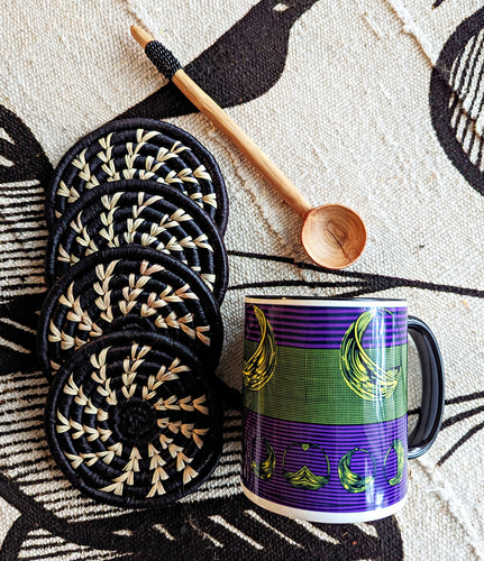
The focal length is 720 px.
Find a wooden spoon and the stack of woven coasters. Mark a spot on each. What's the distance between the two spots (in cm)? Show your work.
Wooden spoon: at (322, 221), depth ≈ 42.2 cm
Stack of woven coasters: at (136, 314), depth ≈ 39.7 cm
Gap in the image plane ≈ 11.8 cm
Depth gap = 42.2 − 39.7 = 2.5 cm
Distance = √(gap in the image plane² + depth gap²) = √(11.8² + 2.5²) = 12.1 cm
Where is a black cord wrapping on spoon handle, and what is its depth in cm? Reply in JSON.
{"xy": [162, 58], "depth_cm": 41.5}
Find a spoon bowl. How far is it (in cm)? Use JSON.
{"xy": [334, 236], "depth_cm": 42.4}
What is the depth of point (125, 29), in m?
0.428
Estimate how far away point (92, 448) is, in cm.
39.8
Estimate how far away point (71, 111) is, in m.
0.423
